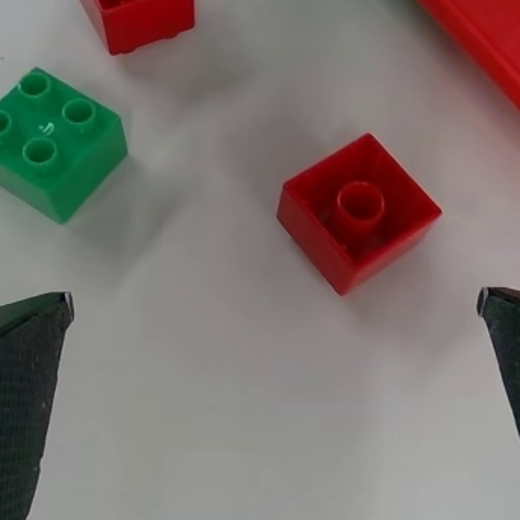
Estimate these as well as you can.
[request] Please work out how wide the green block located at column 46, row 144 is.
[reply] Approximately 0.035 metres
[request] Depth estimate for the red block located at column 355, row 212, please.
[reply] Approximately 0.171 metres
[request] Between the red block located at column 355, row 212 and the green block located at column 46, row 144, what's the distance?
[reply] Approximately 0.088 metres
